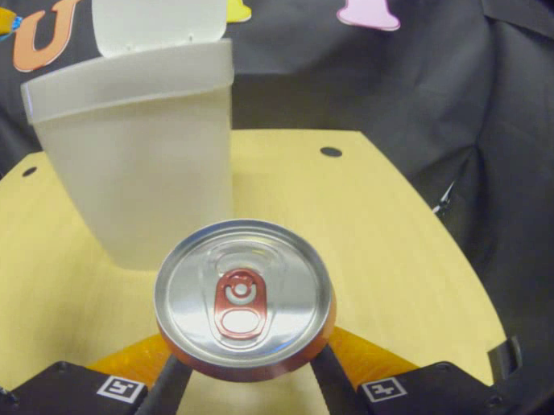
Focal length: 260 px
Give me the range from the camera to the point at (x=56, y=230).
332 millimetres.
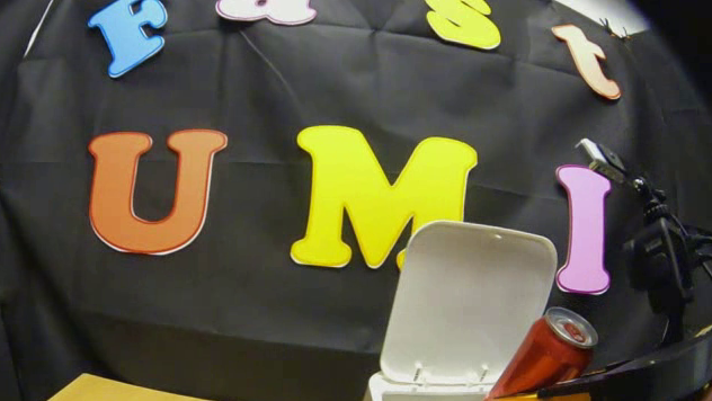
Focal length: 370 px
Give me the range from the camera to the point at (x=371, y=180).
657 millimetres.
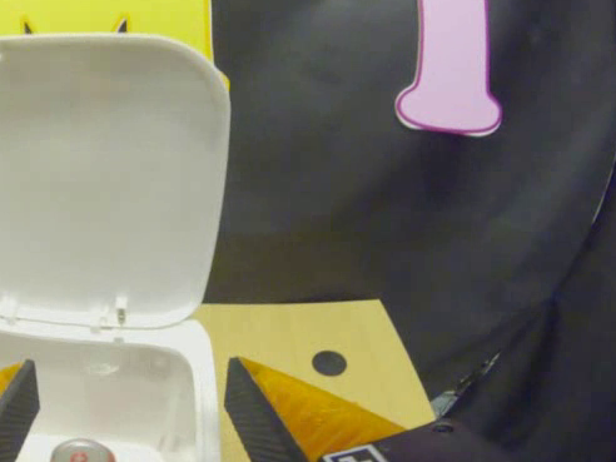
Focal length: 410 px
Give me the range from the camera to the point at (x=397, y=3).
418 millimetres.
